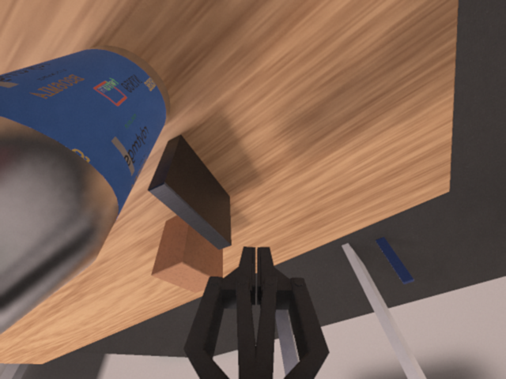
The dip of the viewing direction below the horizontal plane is 47°.
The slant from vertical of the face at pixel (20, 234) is 26°.
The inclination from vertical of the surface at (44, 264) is 26°.
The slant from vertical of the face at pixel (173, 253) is 0°.
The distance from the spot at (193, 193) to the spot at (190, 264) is 8 centimetres.
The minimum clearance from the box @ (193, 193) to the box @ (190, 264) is 3 centimetres.
